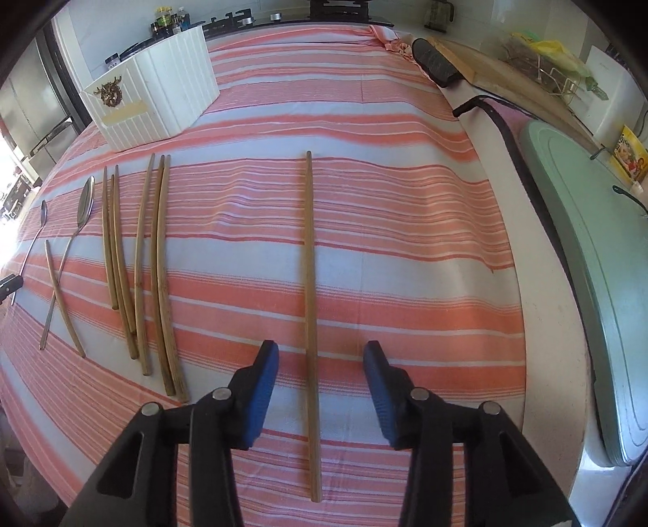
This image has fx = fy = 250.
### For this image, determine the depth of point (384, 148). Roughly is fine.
184 millimeters

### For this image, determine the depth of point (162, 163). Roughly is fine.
199 millimeters

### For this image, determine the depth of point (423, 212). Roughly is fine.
157 millimeters

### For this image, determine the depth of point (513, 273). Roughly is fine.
126 millimeters

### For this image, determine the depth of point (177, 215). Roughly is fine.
169 millimeters

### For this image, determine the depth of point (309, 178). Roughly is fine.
174 millimeters

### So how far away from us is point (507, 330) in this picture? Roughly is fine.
112 millimeters

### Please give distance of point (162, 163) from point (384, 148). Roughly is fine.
217 millimeters

